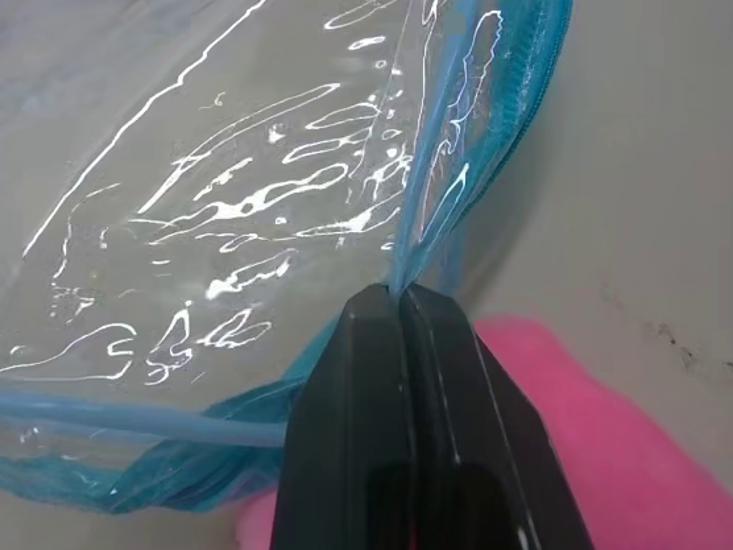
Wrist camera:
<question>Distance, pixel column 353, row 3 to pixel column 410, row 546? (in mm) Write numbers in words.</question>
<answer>One hundred sixty-eight millimetres</answer>
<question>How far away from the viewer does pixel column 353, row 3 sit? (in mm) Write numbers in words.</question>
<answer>One hundred seventy-five millimetres</answer>
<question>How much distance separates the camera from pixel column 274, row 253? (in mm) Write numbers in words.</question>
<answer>One hundred forty-three millimetres</answer>
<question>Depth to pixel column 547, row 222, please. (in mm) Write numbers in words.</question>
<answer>One hundred sixty-five millimetres</answer>
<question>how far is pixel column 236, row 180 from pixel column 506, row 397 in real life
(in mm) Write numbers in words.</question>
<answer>One hundred seventeen millimetres</answer>
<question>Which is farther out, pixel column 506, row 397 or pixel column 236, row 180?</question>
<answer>Pixel column 236, row 180</answer>
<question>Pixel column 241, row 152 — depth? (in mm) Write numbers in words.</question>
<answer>One hundred sixty-one millimetres</answer>
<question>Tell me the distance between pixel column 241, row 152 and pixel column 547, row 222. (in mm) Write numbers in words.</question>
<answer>Ninety-nine millimetres</answer>
